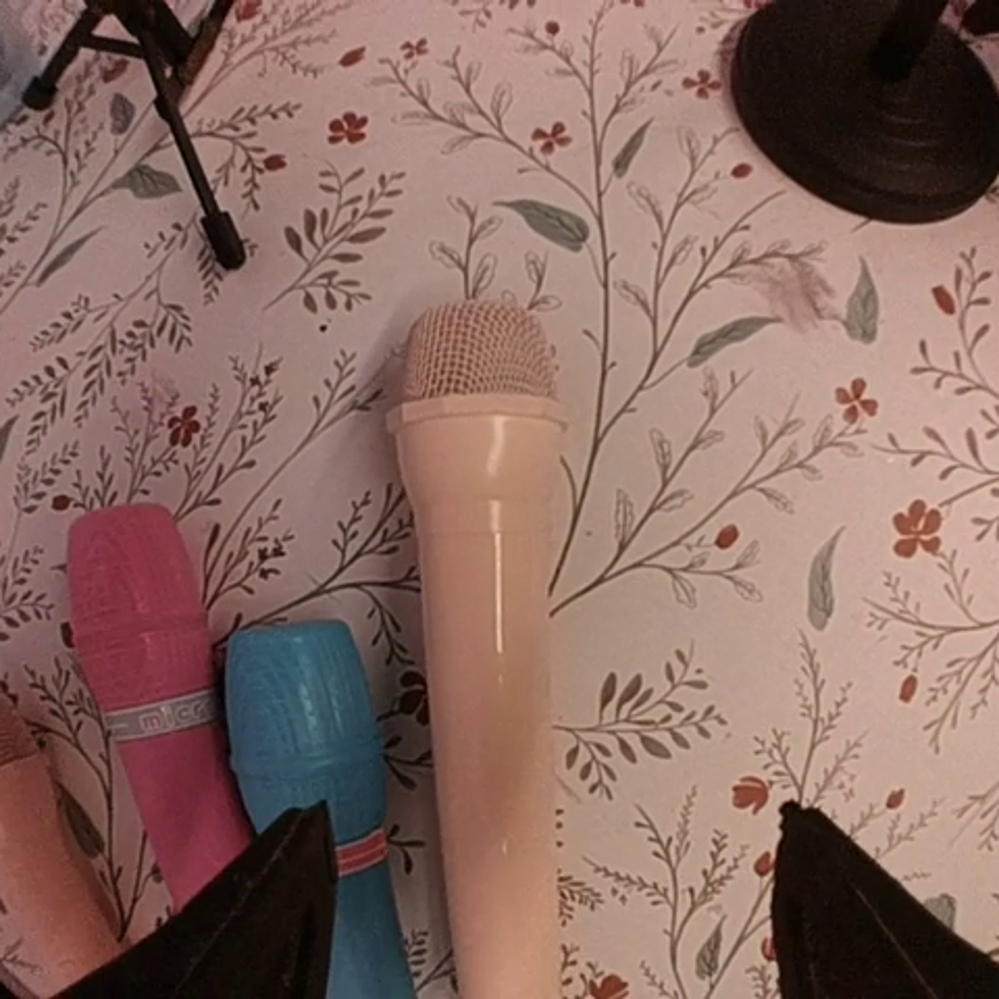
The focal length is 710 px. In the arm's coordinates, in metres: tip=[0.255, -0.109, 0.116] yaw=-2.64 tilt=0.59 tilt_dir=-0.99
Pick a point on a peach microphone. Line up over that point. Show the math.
Peach microphone: at (483, 667)
Going straight down, the gripper lands at: (573, 714)
Offset right in the image ≈ -0.022 m
Offset up in the image ≈ 0.019 m
Image right, in the arm's axes = (cos(yaw), sin(yaw)) = (cos(-2.64), sin(-2.64)) = (-0.877, -0.481)
Image up, in the arm's axes = (-sin(yaw), cos(yaw)) = (0.481, -0.877)
Move = offset right · image right + offset up · image up = -0.022 · (-0.877, -0.481) + 0.019 · (0.481, -0.877) = (0.028, -0.006) m
Target = tip + move = (0.255, -0.109) + (0.028, -0.006) = (0.283, -0.115) m
Length of the move = √(0.028² + (-0.006)²) = 0.029 m
Lined up already (within 0.02 m)? 0.029 ≥ 0.02, so no
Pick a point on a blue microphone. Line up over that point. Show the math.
Blue microphone: at (306, 760)
Going straight down, the gripper lands at: (573, 714)
Offset right in the image ≈ -0.068 m
Offset up in the image ≈ -0.007 m
Image right, in the arm's axes = (cos(yaw), sin(yaw)) = (cos(-2.64), sin(-2.64)) = (-0.877, -0.481)
Image up, in the arm's axes = (-sin(yaw), cos(yaw)) = (0.481, -0.877)
Move = offset right · image right + offset up · image up = -0.068 · (-0.877, -0.481) + (-0.007) · (0.481, -0.877) = (0.056, 0.039) m
Target = tip + move = (0.255, -0.109) + (0.056, 0.039) = (0.311, -0.070) m
Length of the move = √(0.056² + 0.039²) = 0.068 m
Lined up already (within 0.02 m)? 0.068 ≥ 0.02, so no
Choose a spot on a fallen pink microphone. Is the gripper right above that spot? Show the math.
Fallen pink microphone: at (140, 677)
Going straight down, the gripper lands at: (573, 714)
Offset right in the image ≈ -0.123 m
Offset up in the image ≈ 0.010 m
Image right, in the arm's axes = (cos(yaw), sin(yaw)) = (cos(-2.64), sin(-2.64)) = (-0.877, -0.481)
Image up, in the arm's axes = (-sin(yaw), cos(yaw)) = (0.481, -0.877)
Move = offset right · image right + offset up · image up = -0.123 · (-0.877, -0.481) + 0.010 · (0.481, -0.877) = (0.113, 0.050) m
Target = tip + move = (0.255, -0.109) + (0.113, 0.050) = (0.368, -0.059) m
Length of the move = √(0.113² + 0.050²) = 0.124 m
Lined up (within 0.02 m)? 0.124 ≥ 0.02, so no
